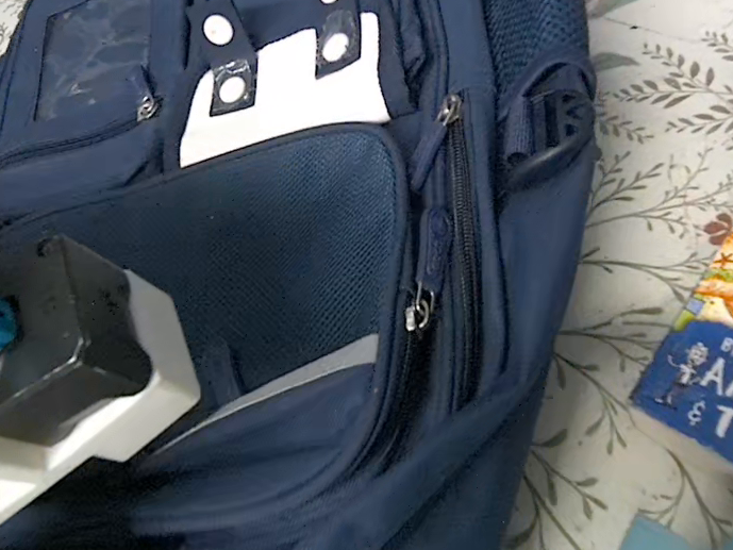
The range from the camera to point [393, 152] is 26.1 centimetres.
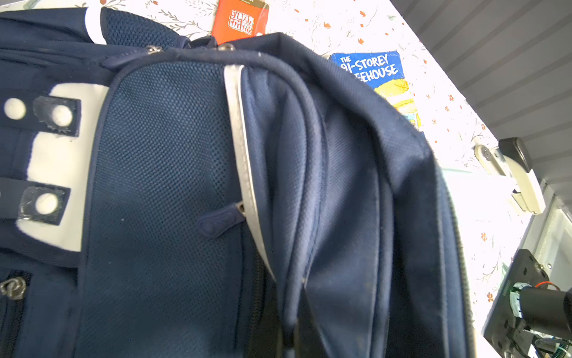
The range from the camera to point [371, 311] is 7.6 centimetres.
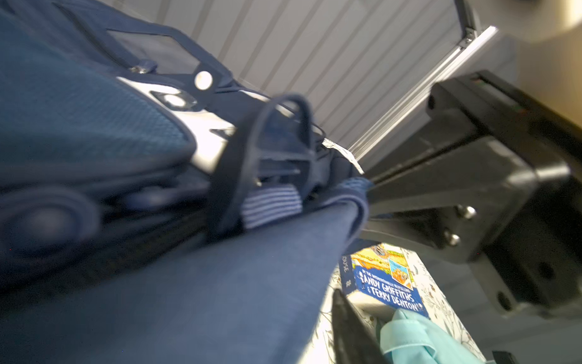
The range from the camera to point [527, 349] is 42.8 centimetres.
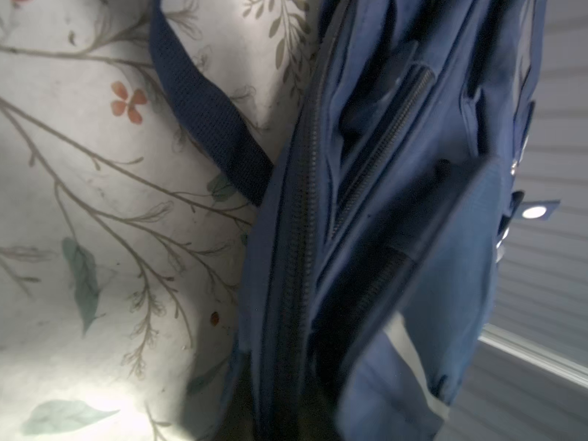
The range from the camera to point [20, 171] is 6.4 centimetres.
